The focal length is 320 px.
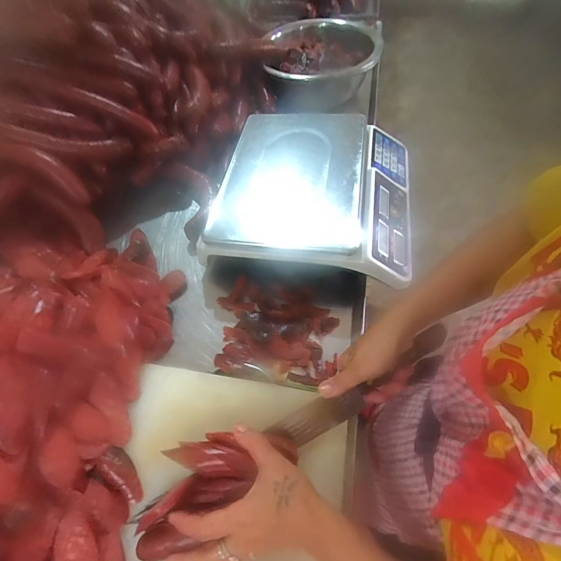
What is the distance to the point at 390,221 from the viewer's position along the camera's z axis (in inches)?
20.35

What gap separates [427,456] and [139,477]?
1.075 ft

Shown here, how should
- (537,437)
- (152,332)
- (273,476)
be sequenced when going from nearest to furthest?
(537,437) < (273,476) < (152,332)

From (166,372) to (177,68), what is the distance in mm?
628

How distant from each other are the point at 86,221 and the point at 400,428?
59.7 cm

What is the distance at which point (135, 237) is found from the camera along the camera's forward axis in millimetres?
583

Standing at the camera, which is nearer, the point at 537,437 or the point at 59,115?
the point at 537,437

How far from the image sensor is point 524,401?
213 mm

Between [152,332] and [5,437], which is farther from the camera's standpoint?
[152,332]

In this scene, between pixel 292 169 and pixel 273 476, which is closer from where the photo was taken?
pixel 273 476

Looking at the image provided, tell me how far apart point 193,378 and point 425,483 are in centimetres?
29.9

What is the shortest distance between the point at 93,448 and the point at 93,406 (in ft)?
0.159

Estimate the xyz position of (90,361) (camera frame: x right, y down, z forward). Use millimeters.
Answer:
(-248, 106, 418)

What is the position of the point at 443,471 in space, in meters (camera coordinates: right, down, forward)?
(0.133, 0.157, 0.263)

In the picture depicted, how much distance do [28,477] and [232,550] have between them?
0.236 m

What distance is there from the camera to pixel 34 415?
0.373 m

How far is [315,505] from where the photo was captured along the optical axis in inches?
12.11

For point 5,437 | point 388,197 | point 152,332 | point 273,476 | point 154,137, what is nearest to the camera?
point 273,476

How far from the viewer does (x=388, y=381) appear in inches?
15.09

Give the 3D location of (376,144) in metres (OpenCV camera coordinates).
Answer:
(0.182, -0.260, 0.611)

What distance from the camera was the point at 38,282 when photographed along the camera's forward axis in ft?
1.607

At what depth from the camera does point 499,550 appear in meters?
0.176

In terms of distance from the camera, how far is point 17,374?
1.226 feet
